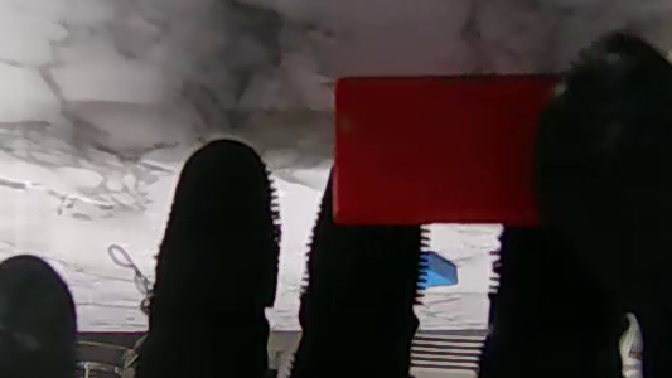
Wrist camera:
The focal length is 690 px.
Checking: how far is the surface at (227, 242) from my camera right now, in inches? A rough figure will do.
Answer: 4
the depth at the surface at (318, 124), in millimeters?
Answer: 116
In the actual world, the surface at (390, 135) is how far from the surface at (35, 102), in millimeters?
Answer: 55
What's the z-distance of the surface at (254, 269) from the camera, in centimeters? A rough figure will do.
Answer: 10
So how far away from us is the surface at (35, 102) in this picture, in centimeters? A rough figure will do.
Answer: 10
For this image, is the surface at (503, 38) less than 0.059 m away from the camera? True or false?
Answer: False
